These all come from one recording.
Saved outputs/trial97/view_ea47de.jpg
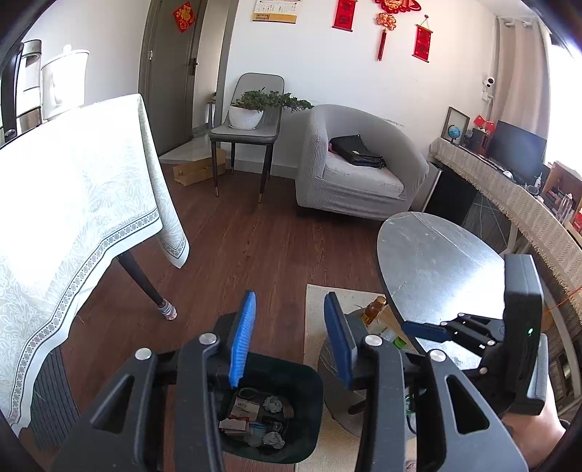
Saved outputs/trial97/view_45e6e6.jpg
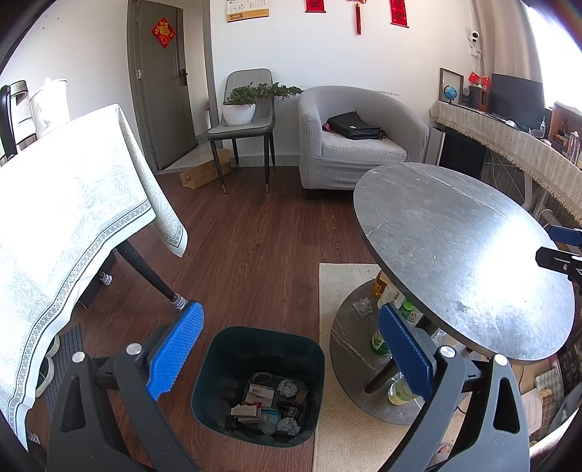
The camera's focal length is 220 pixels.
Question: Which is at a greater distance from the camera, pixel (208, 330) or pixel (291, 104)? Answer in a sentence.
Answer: Ranking pixel (208, 330) and pixel (291, 104) by depth, the farther comes out as pixel (291, 104).

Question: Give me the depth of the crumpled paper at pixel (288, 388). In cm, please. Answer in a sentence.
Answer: Judging by eye, the crumpled paper at pixel (288, 388) is 52.2 cm from the camera.

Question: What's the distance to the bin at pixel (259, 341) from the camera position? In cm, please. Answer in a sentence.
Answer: Along the camera's viewing axis, the bin at pixel (259, 341) is 44.1 cm out.

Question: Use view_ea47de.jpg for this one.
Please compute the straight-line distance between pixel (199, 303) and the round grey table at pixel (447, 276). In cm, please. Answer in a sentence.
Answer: The estimated distance from the round grey table at pixel (447, 276) to pixel (199, 303) is 80.1 cm.

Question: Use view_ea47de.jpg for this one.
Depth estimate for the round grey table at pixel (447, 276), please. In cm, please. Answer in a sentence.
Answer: Judging by eye, the round grey table at pixel (447, 276) is 32.0 cm from the camera.

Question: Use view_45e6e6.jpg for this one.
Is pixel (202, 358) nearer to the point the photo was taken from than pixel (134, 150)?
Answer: no

